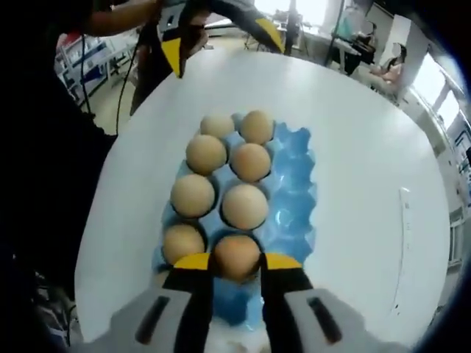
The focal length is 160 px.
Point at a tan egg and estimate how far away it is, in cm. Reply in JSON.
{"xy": [251, 162], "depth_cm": 14.1}
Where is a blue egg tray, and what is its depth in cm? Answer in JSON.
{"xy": [287, 233], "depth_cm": 13.6}
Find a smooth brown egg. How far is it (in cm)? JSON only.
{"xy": [184, 242], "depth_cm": 11.0}
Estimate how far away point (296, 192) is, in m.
0.151
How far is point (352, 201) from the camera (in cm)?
17.1
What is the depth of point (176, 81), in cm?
30.3
